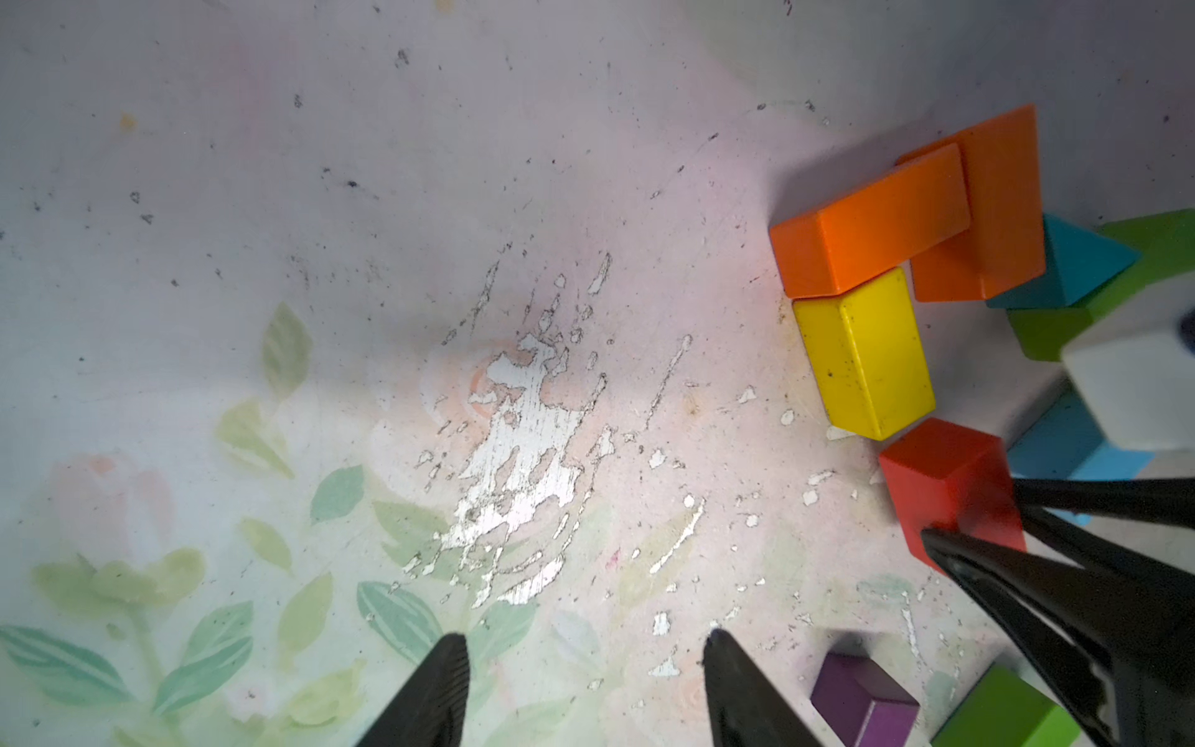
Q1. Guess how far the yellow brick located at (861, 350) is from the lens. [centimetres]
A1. 16.0 cm.

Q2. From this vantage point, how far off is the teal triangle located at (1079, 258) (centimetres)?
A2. 16.7 cm.

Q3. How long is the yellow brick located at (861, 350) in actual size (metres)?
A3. 0.058 m.

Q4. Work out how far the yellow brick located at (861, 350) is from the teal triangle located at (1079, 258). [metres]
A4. 0.099 m.

